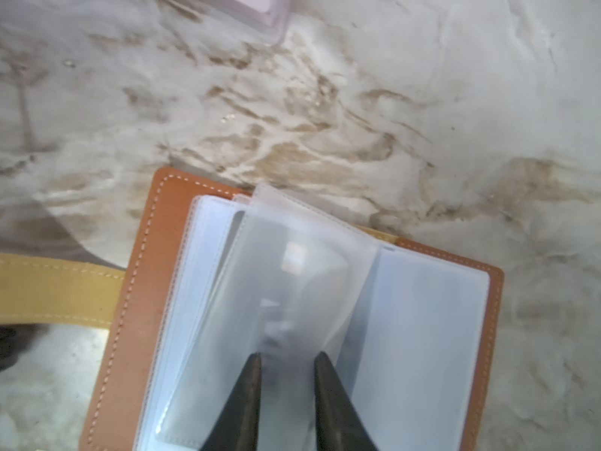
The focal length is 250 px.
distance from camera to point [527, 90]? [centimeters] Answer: 13.1 centimeters
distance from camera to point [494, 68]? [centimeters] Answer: 12.8 centimeters
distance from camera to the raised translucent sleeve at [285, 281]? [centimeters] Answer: 9.8 centimeters
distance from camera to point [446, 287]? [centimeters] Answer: 11.4 centimeters
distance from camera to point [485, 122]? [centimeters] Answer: 12.6 centimeters
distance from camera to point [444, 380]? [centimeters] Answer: 11.3 centimeters
